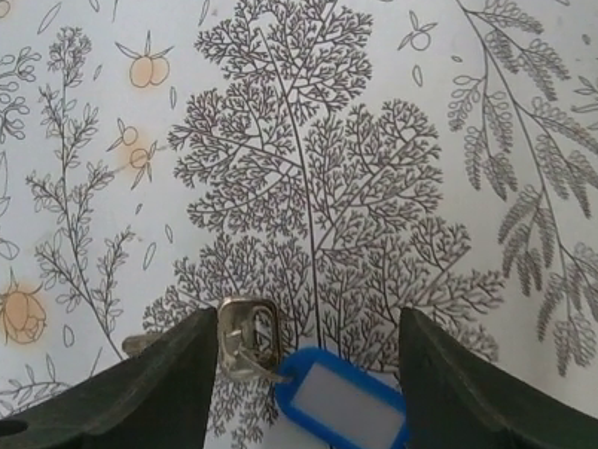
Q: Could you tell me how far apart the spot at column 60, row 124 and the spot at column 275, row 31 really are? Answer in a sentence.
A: Measured point to point, the spot at column 60, row 124 and the spot at column 275, row 31 are 83 millimeters apart.
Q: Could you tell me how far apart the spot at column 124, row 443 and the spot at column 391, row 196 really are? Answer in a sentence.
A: Measured point to point, the spot at column 124, row 443 and the spot at column 391, row 196 are 112 millimeters apart.
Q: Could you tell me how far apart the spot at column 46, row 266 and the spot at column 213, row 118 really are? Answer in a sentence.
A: Measured point to point, the spot at column 46, row 266 and the spot at column 213, row 118 are 76 millimeters apart.
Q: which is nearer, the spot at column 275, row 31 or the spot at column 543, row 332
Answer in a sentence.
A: From the camera's viewpoint, the closer of the spot at column 275, row 31 and the spot at column 543, row 332 is the spot at column 543, row 332.
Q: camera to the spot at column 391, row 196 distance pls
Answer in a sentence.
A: The camera is separated from the spot at column 391, row 196 by 169 millimeters.
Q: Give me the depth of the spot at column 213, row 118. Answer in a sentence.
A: The photo places the spot at column 213, row 118 at a depth of 190 millimeters.
